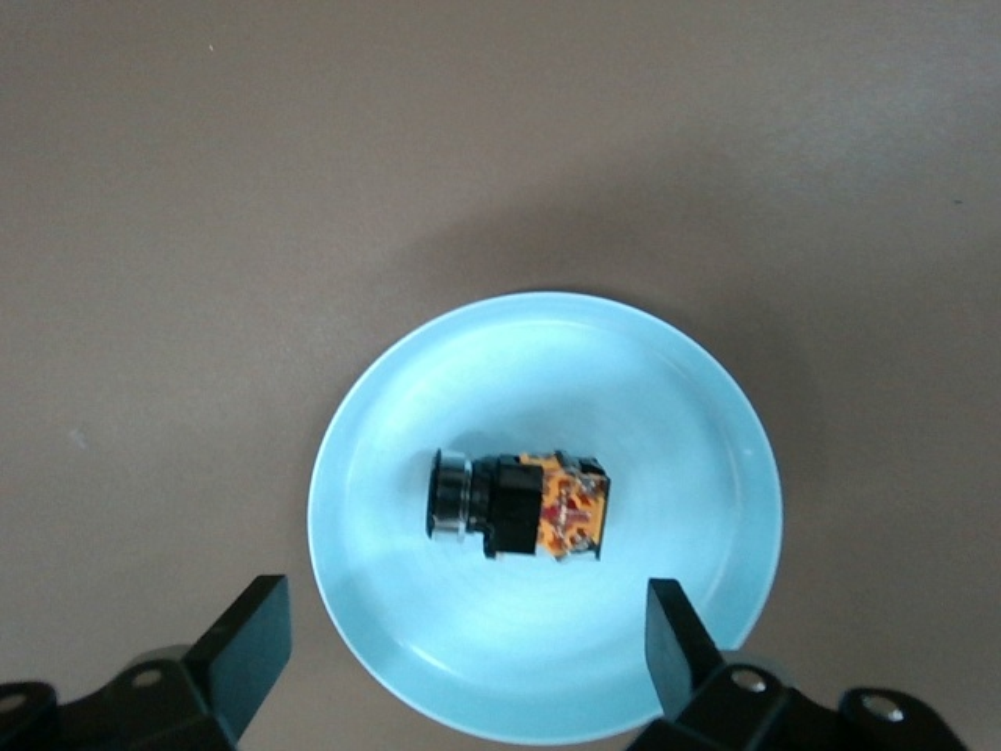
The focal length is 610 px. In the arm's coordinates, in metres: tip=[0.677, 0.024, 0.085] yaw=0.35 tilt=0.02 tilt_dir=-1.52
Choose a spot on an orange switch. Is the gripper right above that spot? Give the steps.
Orange switch: at (523, 506)
Going straight down, the gripper lands at: (479, 530)
Error right in the picture ≈ 0.016 m
Error up in the picture ≈ 0.010 m
Picture right, in the arm's axes = (cos(yaw), sin(yaw)) = (cos(0.35), sin(0.35)) = (0.939, 0.343)
Picture up, in the arm's axes = (-sin(yaw), cos(yaw)) = (-0.343, 0.939)
Move = error right * picture right + error up * picture up = 0.016 * (0.939, 0.343) + 0.010 * (-0.343, 0.939) = (0.012, 0.015) m
New position = tip + move = (0.677, 0.024) + (0.012, 0.015) = (0.689, 0.039) m
Distance to move = sqrt(0.012^2 + 0.015^2) = 0.019 m
Lined up (within 0.02 m)? 0.019 < 0.02, so yes
